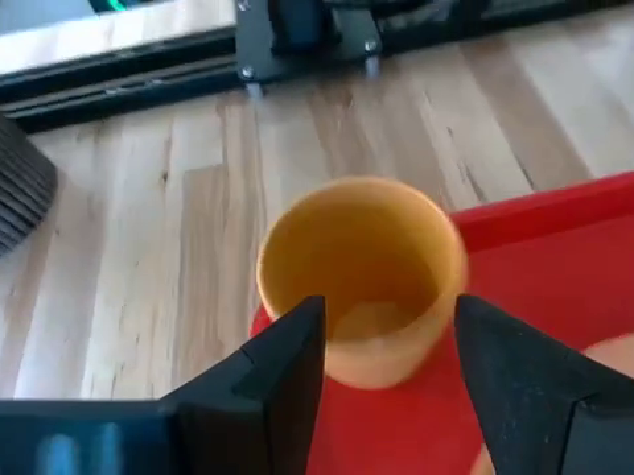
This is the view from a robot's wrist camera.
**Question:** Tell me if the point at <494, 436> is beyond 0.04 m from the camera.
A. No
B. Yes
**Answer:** B

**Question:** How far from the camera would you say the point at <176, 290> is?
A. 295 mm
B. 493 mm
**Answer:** A

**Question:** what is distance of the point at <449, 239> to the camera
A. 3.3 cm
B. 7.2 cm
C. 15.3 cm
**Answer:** C

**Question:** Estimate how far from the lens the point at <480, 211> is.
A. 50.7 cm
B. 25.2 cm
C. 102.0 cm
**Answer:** B

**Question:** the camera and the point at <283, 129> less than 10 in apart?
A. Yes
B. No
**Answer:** B

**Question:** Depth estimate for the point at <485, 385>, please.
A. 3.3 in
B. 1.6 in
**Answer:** A

